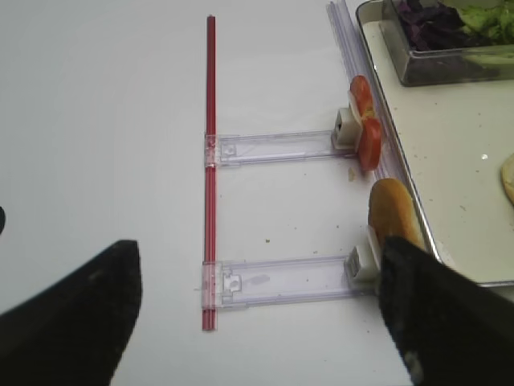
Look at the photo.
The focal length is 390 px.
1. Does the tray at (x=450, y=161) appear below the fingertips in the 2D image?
No
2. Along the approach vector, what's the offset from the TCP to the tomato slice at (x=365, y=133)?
Approx. 218 millimeters
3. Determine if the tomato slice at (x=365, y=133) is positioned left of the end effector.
No
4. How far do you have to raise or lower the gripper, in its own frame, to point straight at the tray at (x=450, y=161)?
Down: 52 millimeters
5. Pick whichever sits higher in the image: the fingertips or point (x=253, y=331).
The fingertips
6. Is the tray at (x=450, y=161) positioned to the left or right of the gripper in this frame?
Right
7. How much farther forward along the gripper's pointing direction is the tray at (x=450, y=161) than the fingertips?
Approx. 241 millimeters
